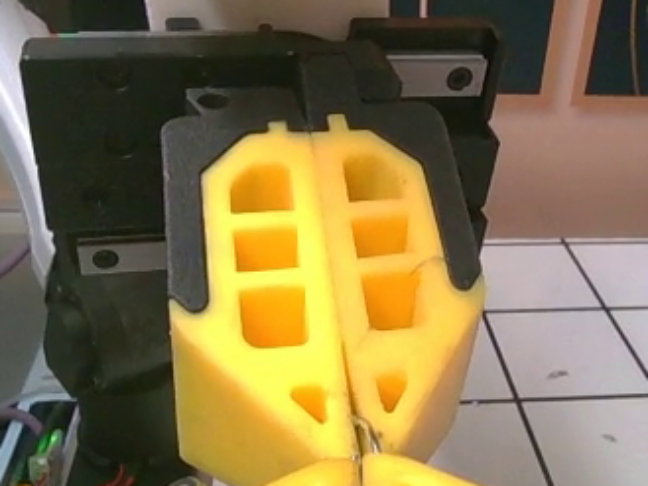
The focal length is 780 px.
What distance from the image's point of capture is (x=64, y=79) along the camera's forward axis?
5.71 inches

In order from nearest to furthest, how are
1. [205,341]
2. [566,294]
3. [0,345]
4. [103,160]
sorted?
[205,341], [103,160], [0,345], [566,294]

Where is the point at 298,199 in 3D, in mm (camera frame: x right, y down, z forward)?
(-4, -7, 130)

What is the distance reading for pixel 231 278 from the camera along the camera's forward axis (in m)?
0.121

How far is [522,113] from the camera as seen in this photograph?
2.354ft

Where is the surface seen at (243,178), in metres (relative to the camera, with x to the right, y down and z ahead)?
(-0.014, -0.011, 0.133)

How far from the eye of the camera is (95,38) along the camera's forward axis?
0.150m

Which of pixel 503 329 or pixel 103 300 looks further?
pixel 503 329

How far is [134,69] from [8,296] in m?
0.516

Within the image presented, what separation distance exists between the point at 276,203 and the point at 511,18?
595mm

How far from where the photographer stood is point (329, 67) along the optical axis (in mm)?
151

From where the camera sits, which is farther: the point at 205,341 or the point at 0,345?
the point at 0,345

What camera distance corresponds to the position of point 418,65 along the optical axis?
17.4 centimetres

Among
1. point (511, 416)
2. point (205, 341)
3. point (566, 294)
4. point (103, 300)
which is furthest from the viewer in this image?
point (566, 294)

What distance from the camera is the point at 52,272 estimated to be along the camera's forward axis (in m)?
0.392

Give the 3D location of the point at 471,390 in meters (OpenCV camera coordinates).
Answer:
(0.100, 0.100, 0.529)

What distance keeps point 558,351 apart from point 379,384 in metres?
0.486

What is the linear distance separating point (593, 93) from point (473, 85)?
0.585m

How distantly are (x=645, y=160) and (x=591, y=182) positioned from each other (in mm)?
55

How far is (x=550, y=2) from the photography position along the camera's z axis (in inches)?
26.35

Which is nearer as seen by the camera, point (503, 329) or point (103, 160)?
point (103, 160)

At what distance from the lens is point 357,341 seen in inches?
4.60

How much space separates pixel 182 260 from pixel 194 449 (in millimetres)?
32
